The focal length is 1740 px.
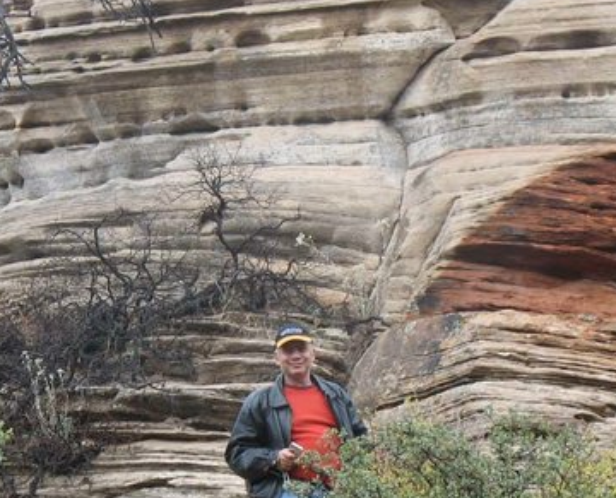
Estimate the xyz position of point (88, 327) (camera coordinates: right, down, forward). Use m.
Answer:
(-1.91, 0.68, 15.14)

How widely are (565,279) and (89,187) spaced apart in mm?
5619

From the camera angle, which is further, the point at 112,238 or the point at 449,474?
the point at 112,238

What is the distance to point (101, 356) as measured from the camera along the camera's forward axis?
14.9 metres

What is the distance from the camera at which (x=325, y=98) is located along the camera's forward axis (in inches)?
701

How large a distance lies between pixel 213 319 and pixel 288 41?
387 cm

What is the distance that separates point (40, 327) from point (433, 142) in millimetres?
4345

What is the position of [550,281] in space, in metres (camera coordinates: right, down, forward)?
(2.09, 0.28, 14.93)

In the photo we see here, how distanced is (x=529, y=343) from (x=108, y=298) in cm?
409

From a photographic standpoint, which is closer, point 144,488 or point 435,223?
point 144,488

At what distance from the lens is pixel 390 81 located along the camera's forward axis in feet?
57.9

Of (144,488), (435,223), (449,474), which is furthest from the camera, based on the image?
(435,223)

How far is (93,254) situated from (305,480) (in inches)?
269

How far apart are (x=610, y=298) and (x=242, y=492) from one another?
3.79 m

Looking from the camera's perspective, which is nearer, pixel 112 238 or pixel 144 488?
pixel 144 488

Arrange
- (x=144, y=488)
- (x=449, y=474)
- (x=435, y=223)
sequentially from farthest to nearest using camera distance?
(x=435, y=223) → (x=144, y=488) → (x=449, y=474)

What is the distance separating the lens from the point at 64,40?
19.0m

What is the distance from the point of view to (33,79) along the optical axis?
18775mm

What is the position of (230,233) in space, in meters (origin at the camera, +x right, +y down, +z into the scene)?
(-0.74, -0.15, 16.67)

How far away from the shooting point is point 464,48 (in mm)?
17436

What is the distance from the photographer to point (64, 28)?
19.1 meters

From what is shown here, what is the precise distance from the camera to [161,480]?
13.3 m

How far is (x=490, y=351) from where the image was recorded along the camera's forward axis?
13590 mm
